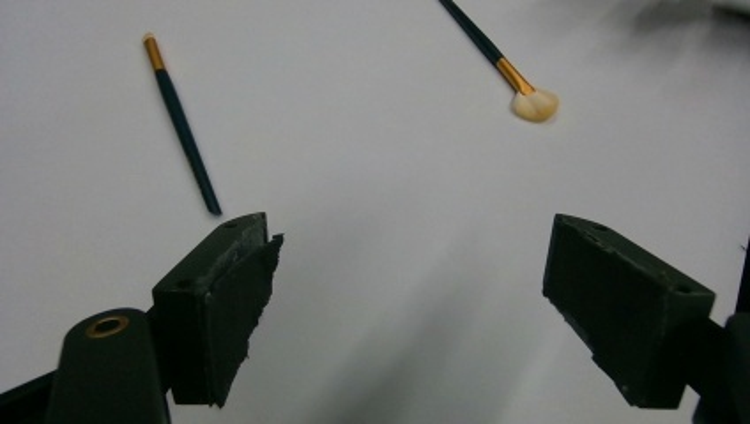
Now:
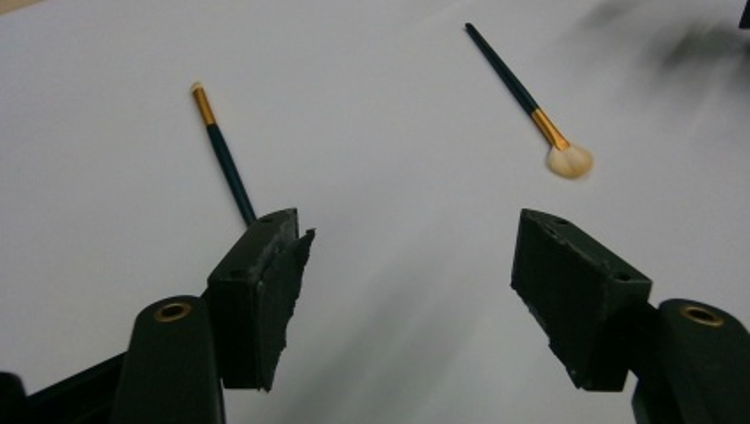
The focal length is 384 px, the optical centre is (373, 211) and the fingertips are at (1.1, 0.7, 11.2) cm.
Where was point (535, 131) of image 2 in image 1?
[499, 78]
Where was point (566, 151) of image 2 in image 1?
[531, 95]
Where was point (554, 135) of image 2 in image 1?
[519, 81]
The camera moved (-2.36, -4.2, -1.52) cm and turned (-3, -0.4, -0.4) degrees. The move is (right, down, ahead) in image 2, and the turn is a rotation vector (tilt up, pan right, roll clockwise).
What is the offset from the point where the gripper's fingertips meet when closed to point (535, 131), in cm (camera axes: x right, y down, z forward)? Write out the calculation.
Same point in image 1: (499, 78)
Lens distortion: small
With the camera's turn undone = (499, 78) rotated by (3, 0.4, 0.4) degrees = (506, 56)
Shift in y = 56 - 131 = -75 px
Pixels from centre = 56 - 211 = -155 px
Depth = (focal length * move down - pixels from centre * move ahead) / shift = (384 * (-4.2) - (-155) * (-1.52)) / (-75) = (-1612.8 - 235.6) / (-75) = -1848.4 / (-75) = 24.6 cm
Right of the camera = (x - centre x) * depth / focal length = (535 - 373) * 24.6 / 384 = 10.4 cm
Down from the camera = (y - centre y) * depth / focal length = (131 - 211) * 24.6 / 384 = -5.1 cm
From the fingertips = (right, down, depth) - fingertips = (10.4, -5.1, 24.6) - (1.1, 0.7, 11.2) = (9.3, -5.8, 13.4) cm
Between the fingers? no
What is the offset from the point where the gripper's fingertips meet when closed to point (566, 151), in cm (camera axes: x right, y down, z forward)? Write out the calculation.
Same point in image 1: (531, 95)
Lens distortion: small
With the camera's turn undone = (531, 95) rotated by (3, 0.4, 0.4) degrees = (538, 73)
Shift in y = 73 - 151 = -78 px
Pixels from centre = 73 - 211 = -138 px
Depth = (focal length * move down - pixels from centre * move ahead) / shift = (384 * (-4.2) - (-138) * (-1.52)) / (-78) = (-1612.8 - 209.76) / (-78) = -1822.56 / (-78) = 23.4 cm
Right of the camera = (x - centre x) * depth / focal length = (566 - 373) * 23.4 / 384 = 11.8 cm
Down from the camera = (y - centre y) * depth / focal length = (151 - 211) * 23.4 / 384 = -3.7 cm
From the fingertips = (right, down, depth) - fingertips = (11.8, -3.7, 23.4) - (1.1, 0.7, 11.2) = (10.7, -4.4, 12.2) cm
Between the fingers? no
